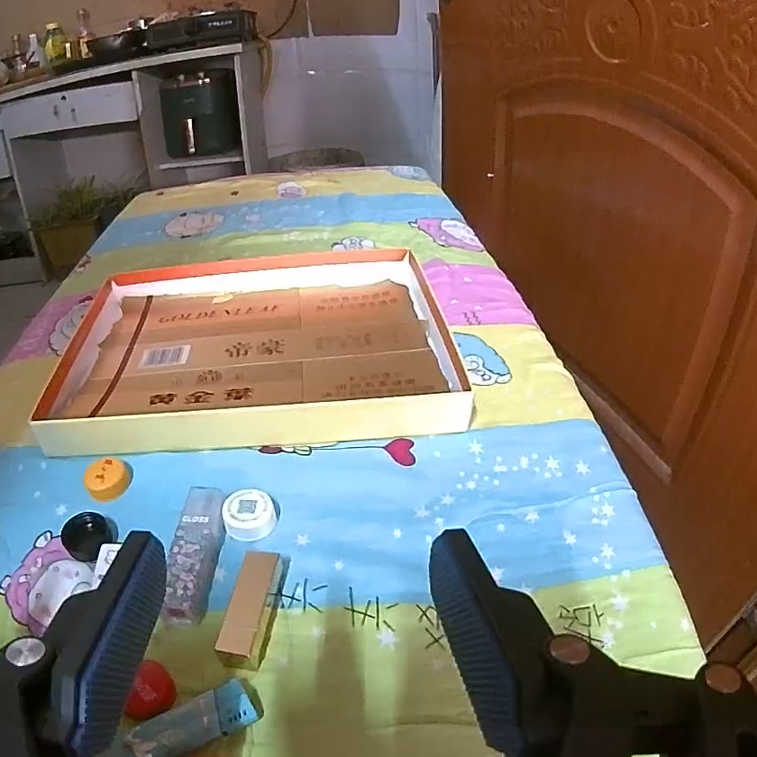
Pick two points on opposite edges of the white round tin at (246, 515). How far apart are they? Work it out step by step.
Physical size: about 3.1 cm
Opposite edges: (222, 515), (278, 515)
Apparent size = 278 - 222 = 56 px
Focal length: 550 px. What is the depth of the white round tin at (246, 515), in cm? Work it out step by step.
Distance = focal length * physical size / apparent size = 550 * 3.1 / 56 = 30.4 cm
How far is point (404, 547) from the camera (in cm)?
29.0
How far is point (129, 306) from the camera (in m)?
0.53
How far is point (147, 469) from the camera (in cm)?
35.2
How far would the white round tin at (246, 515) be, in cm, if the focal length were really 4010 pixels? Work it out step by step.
Distance = focal length * physical size / apparent size = 4010 * 3.1 / 56 = 222.0 cm
